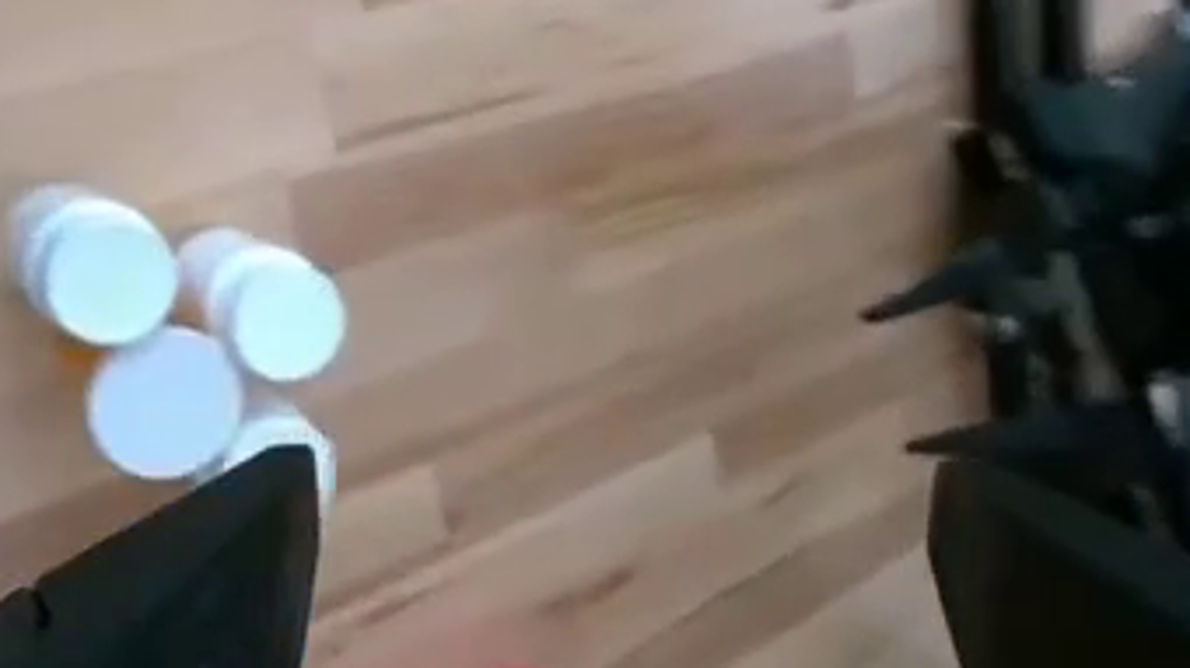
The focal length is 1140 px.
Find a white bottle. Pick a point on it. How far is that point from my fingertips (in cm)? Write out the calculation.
Where the fingertips would meet: pixel (645, 516), depth ≈ 11.0 cm
White bottle: pixel (271, 302), depth ≈ 34.0 cm
Forward = object depth − fingertip depth = 34.0 − 11.0 = 23.0 cm
Right of the fingertips ≈ -9.1 cm
Down from the fingertips ≈ -2.4 cm
Straight-line distance = √(forward² + right² + down²) = √(23.0² + (-9.1)² + (-2.4)²) = 24.9 cm
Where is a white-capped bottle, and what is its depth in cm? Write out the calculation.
Position in the image: (162, 389)
Edges: (89, 402), (243, 402)
Size in pixels = 243 − 89 = 154 px
True size ≈ 4.4 cm
Distance = focal length × true size ÷ size in pixels = 1140 × 4.4 ÷ 154 = 32.6 cm
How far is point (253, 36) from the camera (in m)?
0.392
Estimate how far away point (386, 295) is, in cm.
43.9
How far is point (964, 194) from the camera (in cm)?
61.3
